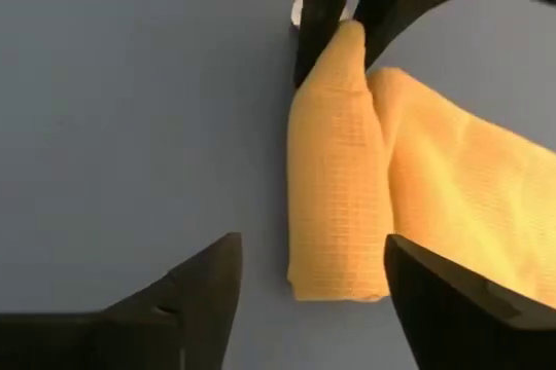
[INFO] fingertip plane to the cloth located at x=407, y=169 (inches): 3.7
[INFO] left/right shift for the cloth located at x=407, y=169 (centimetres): right by 6.3
